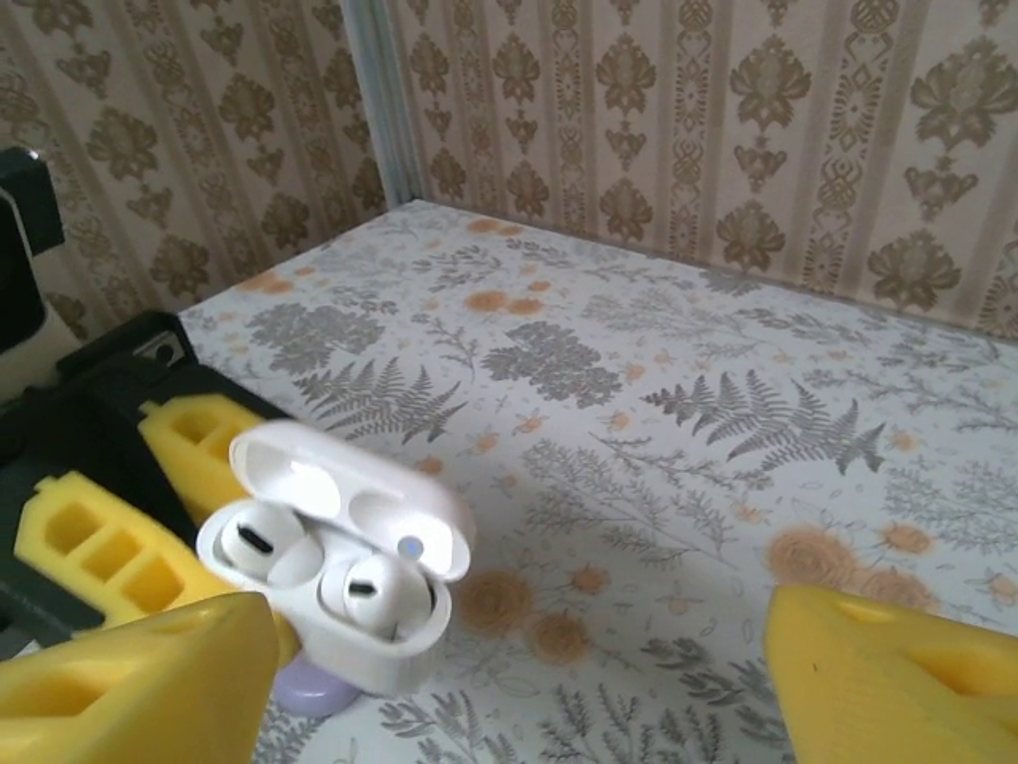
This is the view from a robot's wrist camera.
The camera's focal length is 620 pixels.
1. When sorting by increasing size, is it an error if the white charging case at (358,500) comes earlier than the earbud at (376,592)?
Yes.
2. Photographed from the same distance, which would take up fewer pixels in the image, the white charging case at (358,500) or the earbud at (376,592)?
The earbud.
